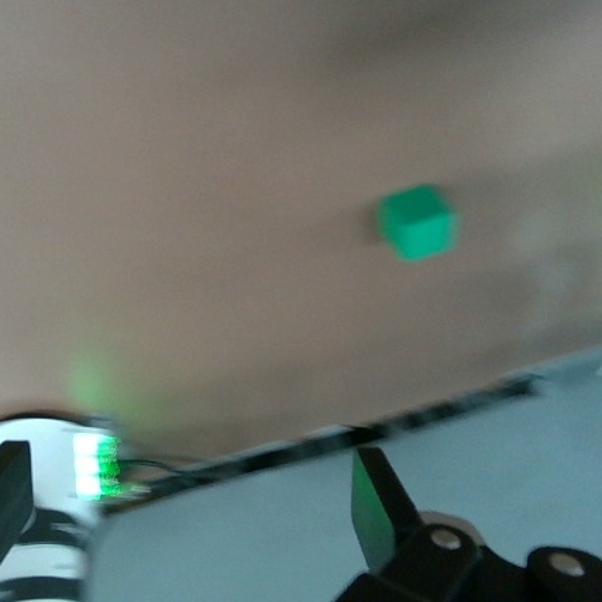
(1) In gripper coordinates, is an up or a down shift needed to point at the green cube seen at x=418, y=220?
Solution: up
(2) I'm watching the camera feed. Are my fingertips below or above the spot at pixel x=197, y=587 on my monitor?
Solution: above
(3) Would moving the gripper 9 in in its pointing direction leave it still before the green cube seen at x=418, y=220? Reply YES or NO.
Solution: YES
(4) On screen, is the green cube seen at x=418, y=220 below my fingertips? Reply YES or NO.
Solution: NO
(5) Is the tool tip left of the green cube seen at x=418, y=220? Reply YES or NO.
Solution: YES
